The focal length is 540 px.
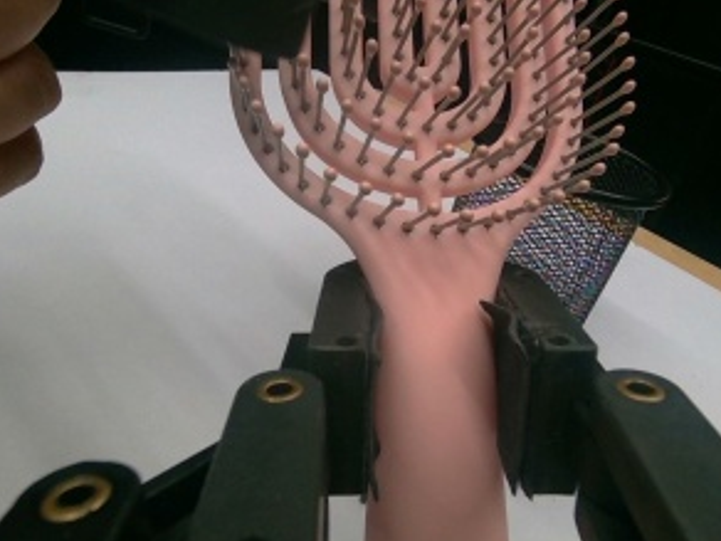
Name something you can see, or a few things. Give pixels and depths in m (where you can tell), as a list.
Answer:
- hairbrush (440, 196): 0.087 m
- mesh cup (574, 243)

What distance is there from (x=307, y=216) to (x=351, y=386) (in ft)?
0.892

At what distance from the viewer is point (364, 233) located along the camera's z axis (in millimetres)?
88

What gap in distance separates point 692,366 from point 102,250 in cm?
31.6

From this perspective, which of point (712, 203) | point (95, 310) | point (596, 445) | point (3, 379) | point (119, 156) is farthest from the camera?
point (712, 203)

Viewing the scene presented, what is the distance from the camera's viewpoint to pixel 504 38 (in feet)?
0.285

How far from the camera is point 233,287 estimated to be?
0.868 feet

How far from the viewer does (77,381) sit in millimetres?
200

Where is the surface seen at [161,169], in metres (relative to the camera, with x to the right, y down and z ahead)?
(-0.126, -0.064, 0.346)

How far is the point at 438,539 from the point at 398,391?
2.4 cm

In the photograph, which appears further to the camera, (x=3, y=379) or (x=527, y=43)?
(x=3, y=379)

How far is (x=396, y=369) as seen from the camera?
0.279 feet

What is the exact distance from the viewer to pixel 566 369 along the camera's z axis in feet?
0.232

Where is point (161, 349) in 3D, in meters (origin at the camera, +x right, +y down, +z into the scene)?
(-0.081, 0.032, 0.222)

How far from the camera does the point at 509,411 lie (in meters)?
0.079

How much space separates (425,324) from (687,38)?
1.574 meters

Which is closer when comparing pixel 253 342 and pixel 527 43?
pixel 527 43

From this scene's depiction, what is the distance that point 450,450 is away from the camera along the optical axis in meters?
0.083
